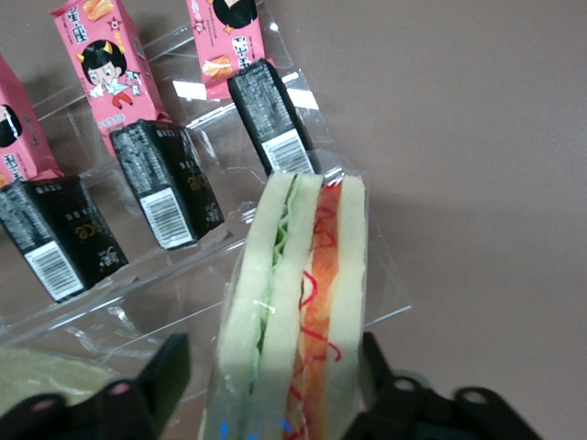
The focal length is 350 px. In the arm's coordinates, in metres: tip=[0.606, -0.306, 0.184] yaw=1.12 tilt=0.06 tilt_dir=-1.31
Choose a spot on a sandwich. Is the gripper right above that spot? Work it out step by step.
Sandwich: at (298, 303)
Where the gripper would land: (275, 341)
Offset right in the image ≈ 0.011 m
Offset up in the image ≈ 0.022 m
Image right, in the arm's axes = (cos(yaw), sin(yaw)) = (cos(1.12), sin(1.12)) = (0.436, 0.900)
Image up, in the arm's axes = (-sin(yaw), cos(yaw)) = (-0.900, 0.436)
Move = offset right * image right + offset up * image up = 0.011 * (0.436, 0.900) + 0.022 * (-0.900, 0.436) = (-0.015, 0.019) m
New position = tip + move = (0.606, -0.306) + (-0.015, 0.019) = (0.591, -0.287) m
Length of the move = sqrt((-0.015)^2 + 0.019^2) = 0.024 m
Lined up (within 0.02 m)? 0.024 >= 0.02, so no
